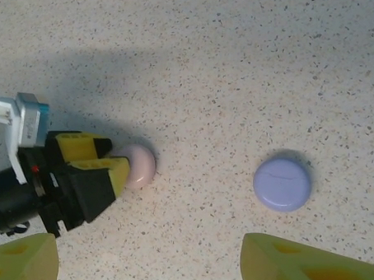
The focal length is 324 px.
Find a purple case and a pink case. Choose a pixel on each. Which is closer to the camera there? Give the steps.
Purple case: at (282, 183), depth ≈ 28.5 cm
Pink case: at (138, 165), depth ≈ 34.3 cm
Depths: 28.5 < 34.3
Closer: purple case
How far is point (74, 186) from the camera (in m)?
0.292
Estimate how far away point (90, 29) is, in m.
0.451
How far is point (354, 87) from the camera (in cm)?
29.7
